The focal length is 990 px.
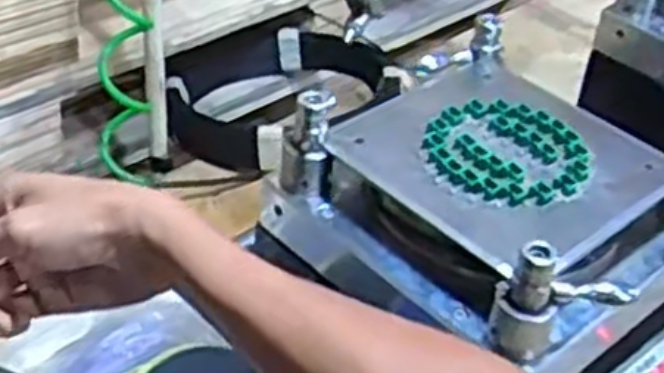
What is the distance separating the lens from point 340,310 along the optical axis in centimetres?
42.8

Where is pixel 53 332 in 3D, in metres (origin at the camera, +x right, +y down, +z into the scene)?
(-0.189, 0.098, 0.676)

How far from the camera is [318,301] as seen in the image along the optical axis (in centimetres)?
43.1

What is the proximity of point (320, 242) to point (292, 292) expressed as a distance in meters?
0.217

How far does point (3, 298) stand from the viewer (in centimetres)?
53.8

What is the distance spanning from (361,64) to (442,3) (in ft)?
1.168

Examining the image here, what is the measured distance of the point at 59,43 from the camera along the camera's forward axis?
3.176 ft

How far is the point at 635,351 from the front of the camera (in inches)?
25.38

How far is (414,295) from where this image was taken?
593mm

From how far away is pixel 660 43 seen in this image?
862 millimetres

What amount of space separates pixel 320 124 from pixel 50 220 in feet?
0.671

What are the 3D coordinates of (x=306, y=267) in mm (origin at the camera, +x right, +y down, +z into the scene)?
(-17, 53, 669)

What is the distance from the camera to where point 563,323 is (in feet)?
1.923

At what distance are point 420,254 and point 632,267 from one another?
133 mm

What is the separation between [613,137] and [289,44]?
615 mm

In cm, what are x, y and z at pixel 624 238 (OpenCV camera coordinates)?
(18.2, 3.1, 63.6)

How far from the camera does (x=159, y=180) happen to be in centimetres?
104.9

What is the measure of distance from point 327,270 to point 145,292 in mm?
165
